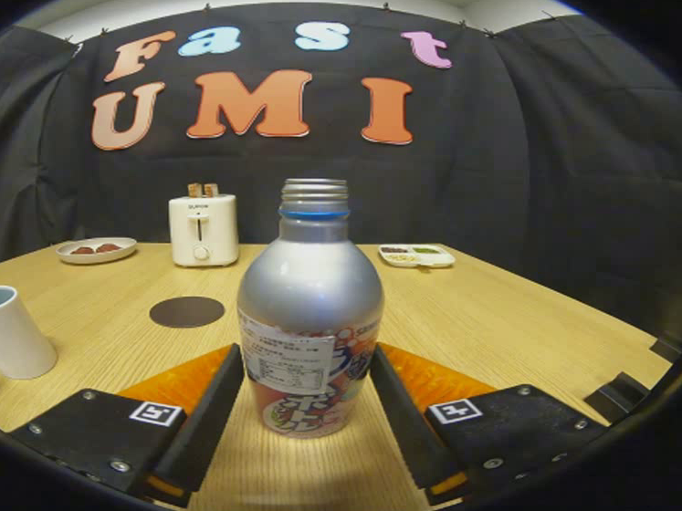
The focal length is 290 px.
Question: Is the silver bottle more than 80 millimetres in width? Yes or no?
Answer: no

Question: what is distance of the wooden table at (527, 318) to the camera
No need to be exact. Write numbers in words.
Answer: two hundred ninety-five millimetres

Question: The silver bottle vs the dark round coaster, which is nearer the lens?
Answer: the silver bottle

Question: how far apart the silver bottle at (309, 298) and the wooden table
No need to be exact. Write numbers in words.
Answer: three hundred seventy-four millimetres

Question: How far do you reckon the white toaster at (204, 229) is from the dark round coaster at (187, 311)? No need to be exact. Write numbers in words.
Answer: two hundred fifty millimetres

